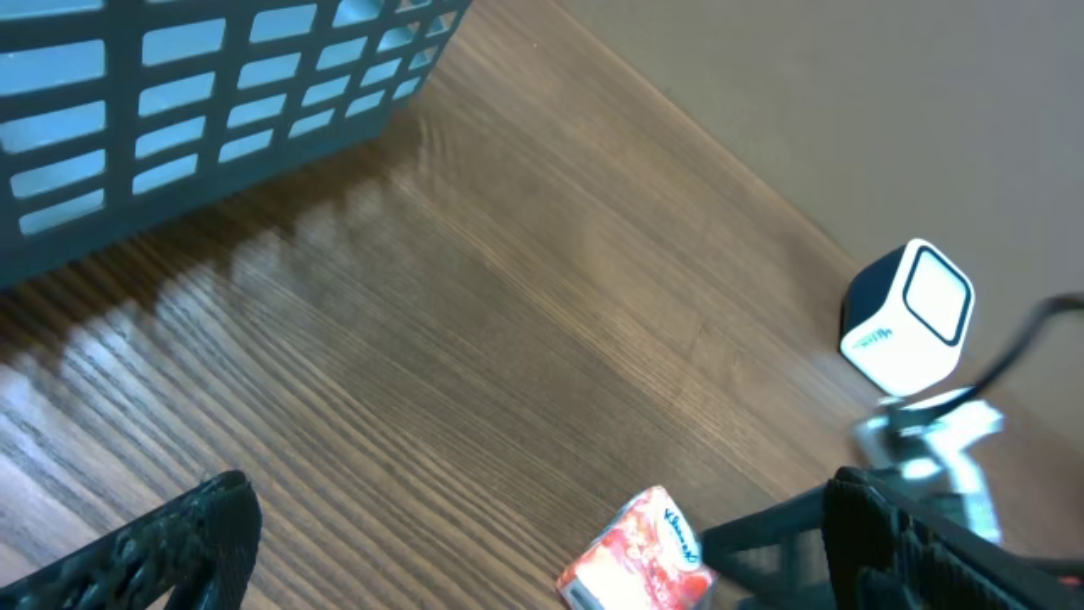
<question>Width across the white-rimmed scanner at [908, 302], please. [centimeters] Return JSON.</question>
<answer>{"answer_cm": 13.7}</answer>
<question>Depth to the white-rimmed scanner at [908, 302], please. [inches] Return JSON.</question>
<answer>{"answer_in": 19.1}</answer>
